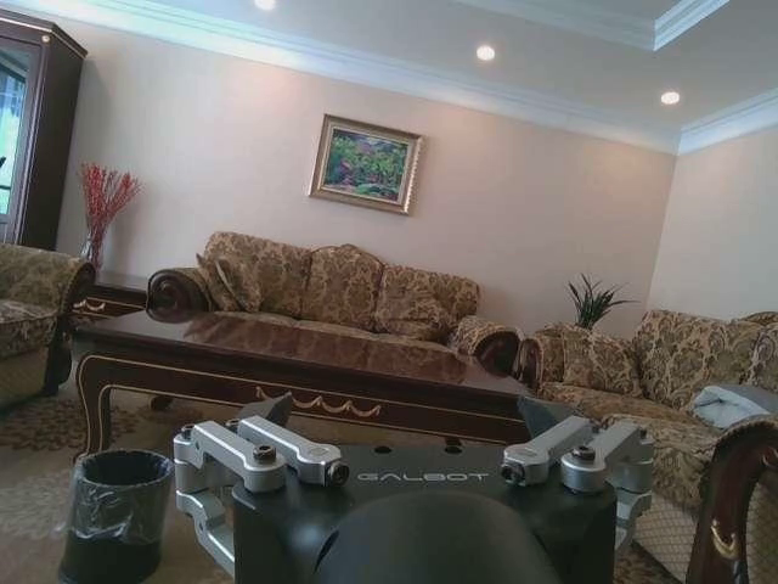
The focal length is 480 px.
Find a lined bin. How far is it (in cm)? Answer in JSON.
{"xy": [116, 512], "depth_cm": 111.2}
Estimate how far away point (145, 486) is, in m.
1.139
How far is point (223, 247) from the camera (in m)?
3.378
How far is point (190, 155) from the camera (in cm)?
361.9
